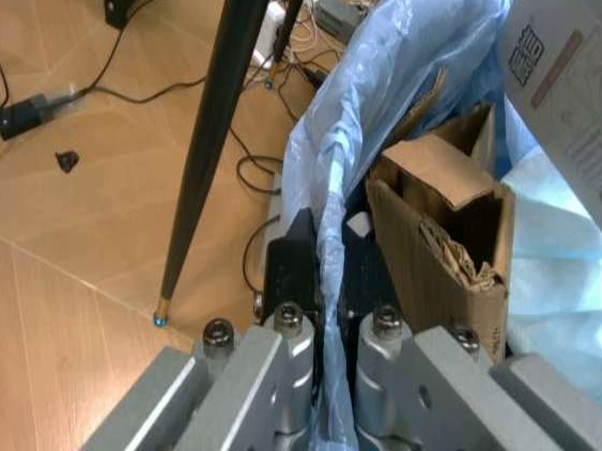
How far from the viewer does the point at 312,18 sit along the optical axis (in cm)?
151.6

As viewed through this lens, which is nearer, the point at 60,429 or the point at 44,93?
the point at 60,429

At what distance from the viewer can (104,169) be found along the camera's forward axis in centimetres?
88.7

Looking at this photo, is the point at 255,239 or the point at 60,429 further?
the point at 255,239

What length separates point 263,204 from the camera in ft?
3.315

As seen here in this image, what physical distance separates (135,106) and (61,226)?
0.353 m

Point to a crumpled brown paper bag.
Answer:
(448, 235)

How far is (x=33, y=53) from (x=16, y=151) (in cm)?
27.9

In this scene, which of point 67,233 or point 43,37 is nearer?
point 67,233

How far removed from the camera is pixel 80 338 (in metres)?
0.703

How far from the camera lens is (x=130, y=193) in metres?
0.883

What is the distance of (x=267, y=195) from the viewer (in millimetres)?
1029

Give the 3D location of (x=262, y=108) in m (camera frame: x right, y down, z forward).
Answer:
(-0.133, -0.300, 1.188)

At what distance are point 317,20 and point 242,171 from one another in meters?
0.768

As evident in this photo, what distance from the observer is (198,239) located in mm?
891

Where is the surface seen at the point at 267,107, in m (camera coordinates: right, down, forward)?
(-0.116, -0.306, 1.202)

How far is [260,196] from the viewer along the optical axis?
1021 millimetres

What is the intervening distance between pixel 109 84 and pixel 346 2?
1.049 m
